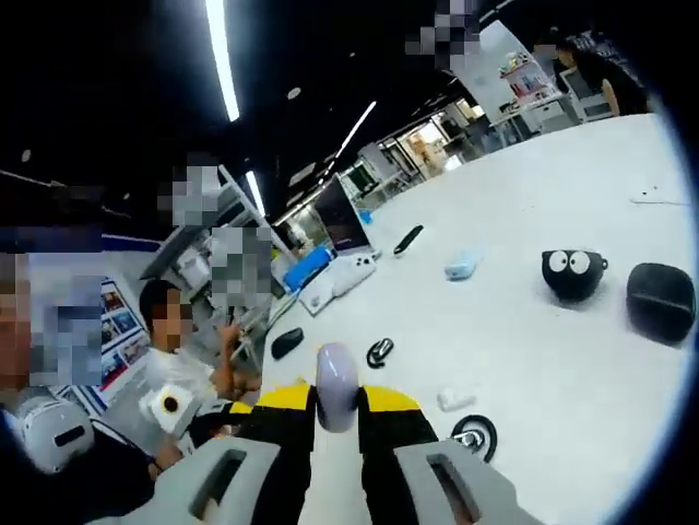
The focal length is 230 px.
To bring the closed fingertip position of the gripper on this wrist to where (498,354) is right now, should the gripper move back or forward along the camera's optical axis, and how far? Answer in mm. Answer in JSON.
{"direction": "forward", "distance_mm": 36}

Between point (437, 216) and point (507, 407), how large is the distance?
0.56 metres

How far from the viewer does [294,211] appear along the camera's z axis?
17.843 feet

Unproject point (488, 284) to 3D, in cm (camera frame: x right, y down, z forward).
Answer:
(18.4, 1.0, 24.5)

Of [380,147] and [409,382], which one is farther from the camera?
[380,147]

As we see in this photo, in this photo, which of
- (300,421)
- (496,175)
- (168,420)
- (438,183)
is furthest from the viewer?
(438,183)

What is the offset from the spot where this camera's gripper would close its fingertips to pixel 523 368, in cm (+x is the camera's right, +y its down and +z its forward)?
(13.7, 1.9, 0.5)

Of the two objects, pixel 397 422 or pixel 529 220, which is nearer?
pixel 397 422

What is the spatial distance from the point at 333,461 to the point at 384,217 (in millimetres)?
1117

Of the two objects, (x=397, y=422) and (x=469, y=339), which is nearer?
(x=397, y=422)

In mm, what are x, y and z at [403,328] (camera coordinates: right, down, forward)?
(86, 71, 303)

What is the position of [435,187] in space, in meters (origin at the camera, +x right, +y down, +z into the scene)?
(0.434, -0.412, 0.944)

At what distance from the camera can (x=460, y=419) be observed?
0.14 meters

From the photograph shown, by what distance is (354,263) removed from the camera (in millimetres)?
588

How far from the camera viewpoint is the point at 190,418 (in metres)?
0.23

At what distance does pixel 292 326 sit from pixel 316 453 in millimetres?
475

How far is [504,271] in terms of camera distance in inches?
9.45

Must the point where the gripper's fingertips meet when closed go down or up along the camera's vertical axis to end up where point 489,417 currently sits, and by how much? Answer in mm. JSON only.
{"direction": "down", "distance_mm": 51}

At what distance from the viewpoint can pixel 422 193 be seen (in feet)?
3.41

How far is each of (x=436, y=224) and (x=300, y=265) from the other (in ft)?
2.54

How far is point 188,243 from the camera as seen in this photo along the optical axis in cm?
214.0

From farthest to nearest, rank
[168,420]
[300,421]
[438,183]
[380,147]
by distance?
[380,147] > [438,183] > [168,420] > [300,421]

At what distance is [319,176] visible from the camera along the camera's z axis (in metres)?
5.52

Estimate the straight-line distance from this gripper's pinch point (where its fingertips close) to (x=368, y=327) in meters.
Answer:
0.24

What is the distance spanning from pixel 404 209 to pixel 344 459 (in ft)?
3.22

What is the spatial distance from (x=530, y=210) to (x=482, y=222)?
109 mm

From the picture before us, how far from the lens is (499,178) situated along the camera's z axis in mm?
488
